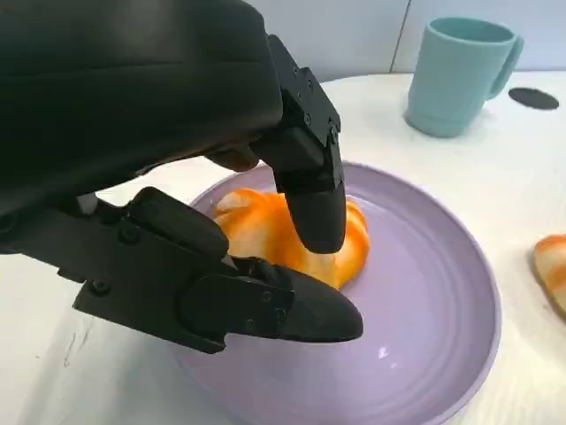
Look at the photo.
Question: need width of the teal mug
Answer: 9.1 cm.

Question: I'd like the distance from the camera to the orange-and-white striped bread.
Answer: 19.9 cm.

